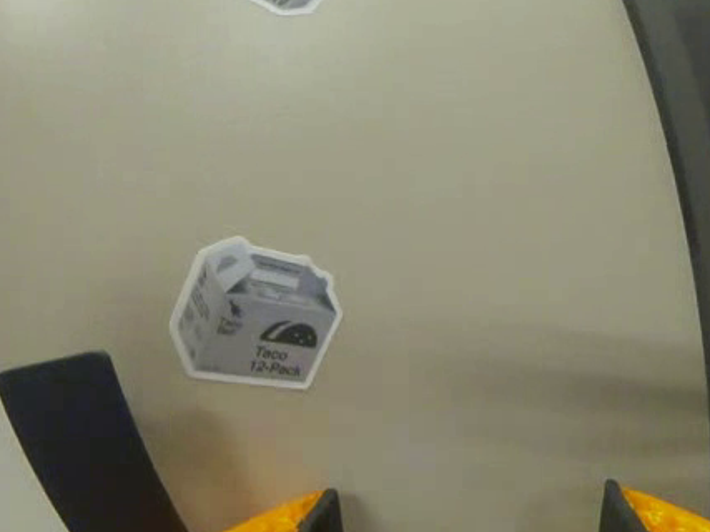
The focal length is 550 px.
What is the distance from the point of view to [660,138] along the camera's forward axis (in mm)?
178

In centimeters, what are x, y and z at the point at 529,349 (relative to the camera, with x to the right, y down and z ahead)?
(6.4, 3.6, 18.6)

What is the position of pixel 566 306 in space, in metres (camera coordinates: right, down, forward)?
(0.078, 0.017, 0.186)

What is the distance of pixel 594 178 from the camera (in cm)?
18.3

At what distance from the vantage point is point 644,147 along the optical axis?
0.180m

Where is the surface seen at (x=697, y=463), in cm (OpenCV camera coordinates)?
(14.8, 10.1, 18.4)

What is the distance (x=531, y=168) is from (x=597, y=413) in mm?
113

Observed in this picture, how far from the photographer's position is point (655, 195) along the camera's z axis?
0.180 m

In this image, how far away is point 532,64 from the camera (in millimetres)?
183

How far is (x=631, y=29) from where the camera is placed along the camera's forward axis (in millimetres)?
176

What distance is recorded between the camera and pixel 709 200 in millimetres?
173

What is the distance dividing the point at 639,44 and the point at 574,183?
75 millimetres

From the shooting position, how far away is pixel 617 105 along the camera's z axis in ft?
0.591

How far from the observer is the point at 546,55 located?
182 millimetres
